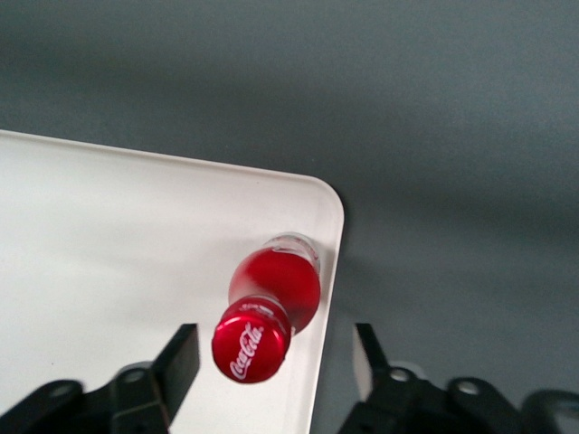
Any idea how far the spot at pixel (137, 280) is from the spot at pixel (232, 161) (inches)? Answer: 5.4 inches
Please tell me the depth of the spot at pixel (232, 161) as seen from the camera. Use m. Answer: 0.303 metres
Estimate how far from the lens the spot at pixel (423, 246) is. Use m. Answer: 0.300 metres
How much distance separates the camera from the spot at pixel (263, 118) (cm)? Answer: 30.1 centimetres
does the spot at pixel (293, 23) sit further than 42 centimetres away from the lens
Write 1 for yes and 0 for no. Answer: 0
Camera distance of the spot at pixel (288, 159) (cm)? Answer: 30.2 centimetres
